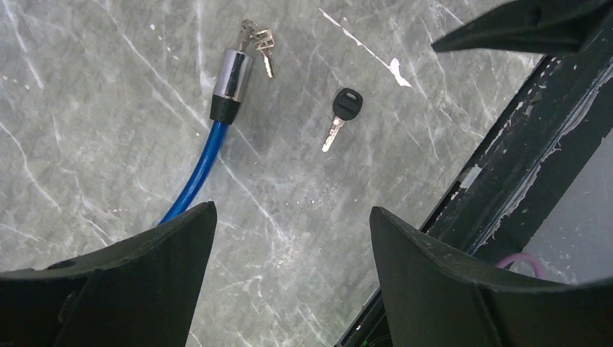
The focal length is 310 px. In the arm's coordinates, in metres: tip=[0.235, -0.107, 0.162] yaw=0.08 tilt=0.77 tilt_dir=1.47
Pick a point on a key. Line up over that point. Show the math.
Key: at (262, 36)
Going straight down, the gripper lands at: (273, 172)
Gap right in the picture ≈ -0.009 m
Gap up in the picture ≈ 0.122 m
Picture right, in the arm's axes = (cos(yaw), sin(yaw)) = (cos(0.08), sin(0.08)) = (0.997, 0.080)
Picture up, in the arm's axes = (-sin(yaw), cos(yaw)) = (-0.080, 0.997)
Move = gap right × picture right + gap up × picture up = -0.009 × (0.997, 0.080) + 0.122 × (-0.080, 0.997) = (-0.019, 0.121) m
New position = tip + move = (0.235, -0.107) + (-0.019, 0.121) = (0.216, 0.014) m
Distance to move = √((-0.019)² + 0.121²) = 0.122 m
Lined up before moving (within 0.02 m)? 0.122 ≥ 0.02, so no
